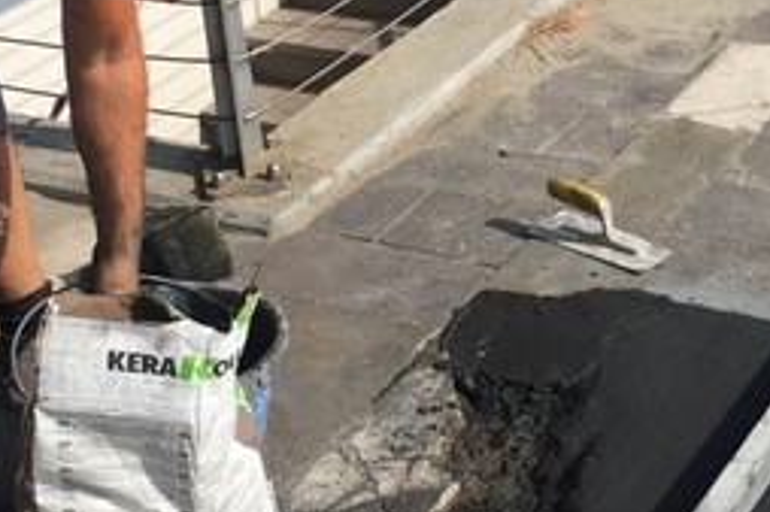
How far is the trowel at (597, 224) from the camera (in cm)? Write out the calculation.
Endpoints: (552, 203), (668, 252)
Real size ≈ 25.5 cm
Apparent size = √((668 - 552)² + (252 - 203)²) = 126 px
Focal length ≈ 1810 px
Distance from the camera = focal length × real size / apparent size = 1810 × 25.5 / 126 = 366.3 cm
